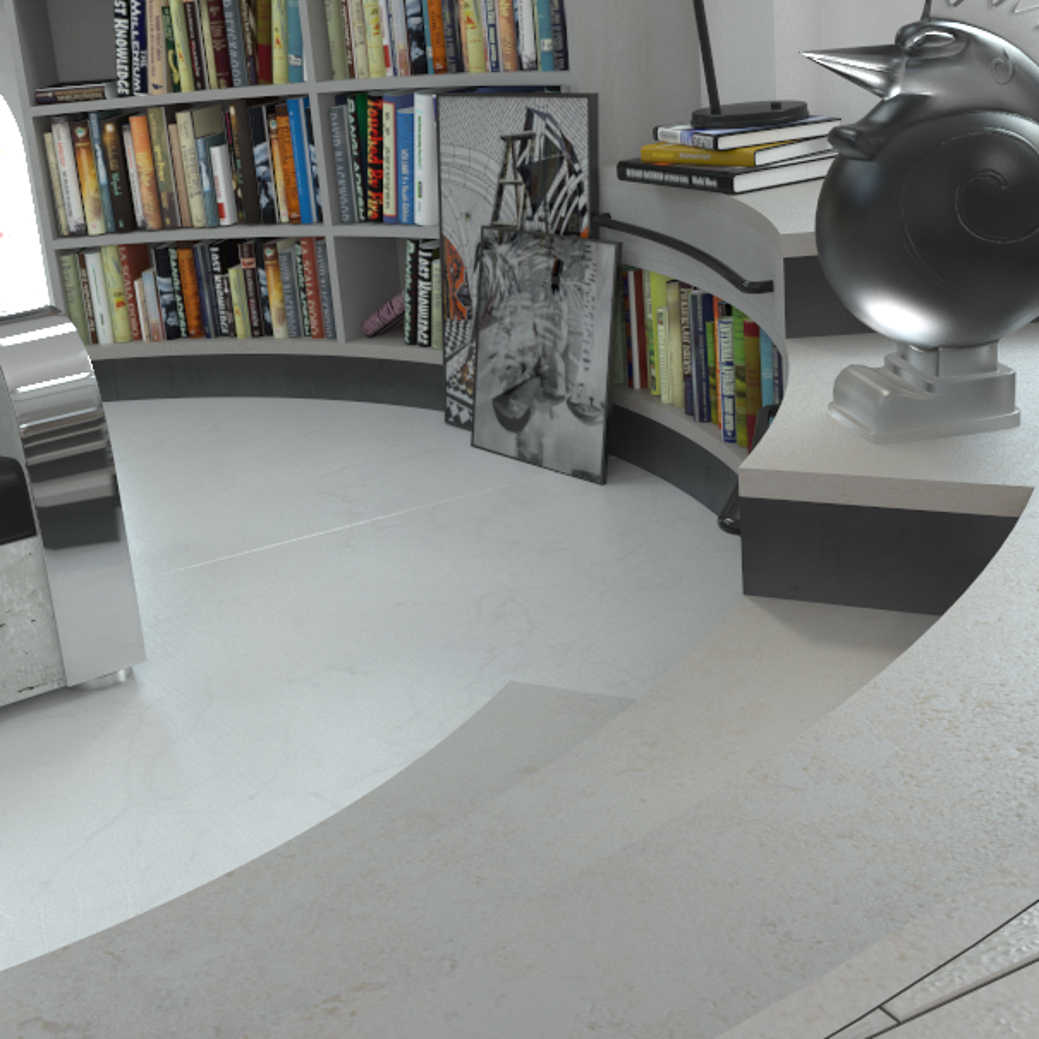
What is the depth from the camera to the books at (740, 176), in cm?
310.0
